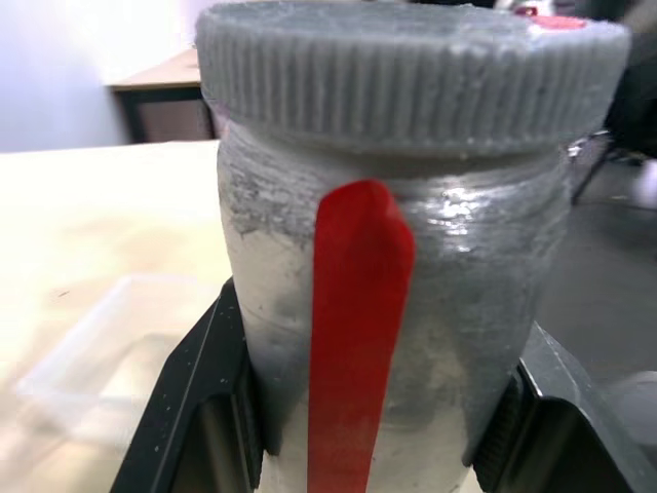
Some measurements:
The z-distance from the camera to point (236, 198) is 5.7 centimetres.
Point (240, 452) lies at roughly 6.4 centimetres from the camera.
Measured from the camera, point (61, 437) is 22.6 centimetres away.
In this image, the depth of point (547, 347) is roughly 6.6 centimetres.
